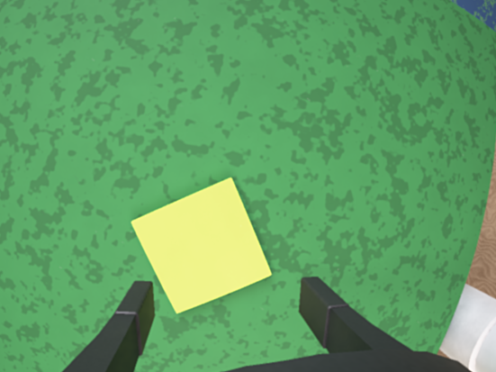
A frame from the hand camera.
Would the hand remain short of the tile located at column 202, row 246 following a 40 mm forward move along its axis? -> Yes
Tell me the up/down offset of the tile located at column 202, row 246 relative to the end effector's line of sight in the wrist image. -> 5 mm up
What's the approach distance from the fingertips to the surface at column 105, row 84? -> Around 83 mm
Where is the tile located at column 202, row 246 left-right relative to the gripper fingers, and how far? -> 11 mm to the left
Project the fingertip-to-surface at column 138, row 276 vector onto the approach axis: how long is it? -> Around 88 mm
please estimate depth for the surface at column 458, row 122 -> Around 208 mm
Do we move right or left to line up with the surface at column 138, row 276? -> Left
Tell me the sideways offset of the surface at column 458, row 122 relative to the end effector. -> 211 mm to the right
